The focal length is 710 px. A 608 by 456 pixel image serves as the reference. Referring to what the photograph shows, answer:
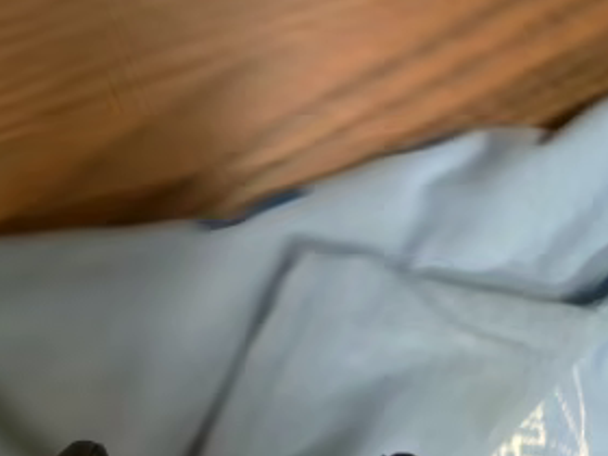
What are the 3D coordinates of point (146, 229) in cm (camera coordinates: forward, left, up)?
(19.8, 4.5, 0.0)

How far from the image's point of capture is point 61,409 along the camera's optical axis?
7.88 inches

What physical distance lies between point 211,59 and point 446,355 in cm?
11.1

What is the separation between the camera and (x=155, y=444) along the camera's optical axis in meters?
0.205

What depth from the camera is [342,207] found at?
8.08 inches

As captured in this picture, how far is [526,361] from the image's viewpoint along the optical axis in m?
0.219

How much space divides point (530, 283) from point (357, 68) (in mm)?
83

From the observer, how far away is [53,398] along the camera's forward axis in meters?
0.199

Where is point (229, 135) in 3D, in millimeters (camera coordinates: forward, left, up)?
(198, 21, 26)

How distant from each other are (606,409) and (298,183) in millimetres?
119

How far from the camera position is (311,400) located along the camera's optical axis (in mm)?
211

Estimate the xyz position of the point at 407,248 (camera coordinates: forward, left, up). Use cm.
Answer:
(21.0, -3.0, -0.6)

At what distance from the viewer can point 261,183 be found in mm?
201

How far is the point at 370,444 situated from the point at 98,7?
0.489 feet

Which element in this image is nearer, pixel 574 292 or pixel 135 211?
pixel 135 211

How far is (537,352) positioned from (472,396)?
0.024 m

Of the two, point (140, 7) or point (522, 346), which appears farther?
point (522, 346)

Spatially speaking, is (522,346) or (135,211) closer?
(135,211)

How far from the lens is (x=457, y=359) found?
0.709 ft

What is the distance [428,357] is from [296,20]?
0.346 feet

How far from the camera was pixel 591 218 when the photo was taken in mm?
217
